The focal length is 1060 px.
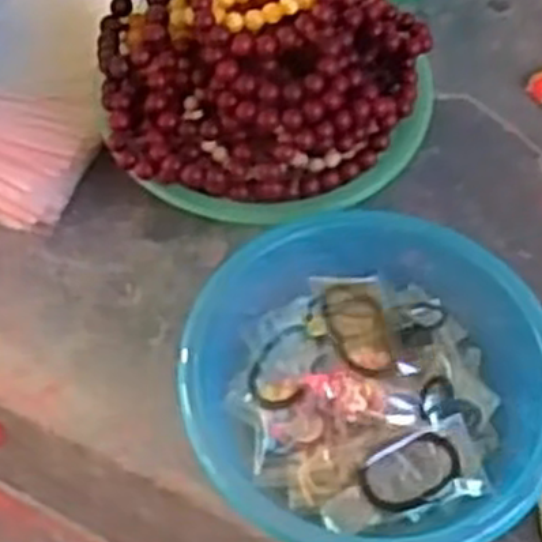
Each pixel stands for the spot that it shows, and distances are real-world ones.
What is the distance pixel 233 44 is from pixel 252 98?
37 mm

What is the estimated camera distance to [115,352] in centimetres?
72.3

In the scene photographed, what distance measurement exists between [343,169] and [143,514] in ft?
0.897

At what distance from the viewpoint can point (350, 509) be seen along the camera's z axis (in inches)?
25.71

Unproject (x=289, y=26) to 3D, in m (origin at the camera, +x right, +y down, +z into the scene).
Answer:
(0.012, -0.161, 0.691)

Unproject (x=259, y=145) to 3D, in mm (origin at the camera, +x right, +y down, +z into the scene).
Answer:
(-8, -86, 718)

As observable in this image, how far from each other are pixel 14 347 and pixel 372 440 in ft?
0.833

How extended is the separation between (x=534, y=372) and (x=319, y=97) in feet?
0.718

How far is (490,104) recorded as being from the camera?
2.757 ft

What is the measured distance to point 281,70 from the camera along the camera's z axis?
2.325 feet

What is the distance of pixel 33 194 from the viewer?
74.1cm

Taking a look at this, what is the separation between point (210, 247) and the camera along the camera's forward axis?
77.9 cm

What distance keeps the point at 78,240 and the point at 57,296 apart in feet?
0.158

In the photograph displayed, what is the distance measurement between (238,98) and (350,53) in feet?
0.321

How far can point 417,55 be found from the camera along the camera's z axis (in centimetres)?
75.5

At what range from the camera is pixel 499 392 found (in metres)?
0.695

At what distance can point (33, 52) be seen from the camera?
2.670 ft

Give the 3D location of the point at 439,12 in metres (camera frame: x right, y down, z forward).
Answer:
(0.143, -0.221, 0.907)
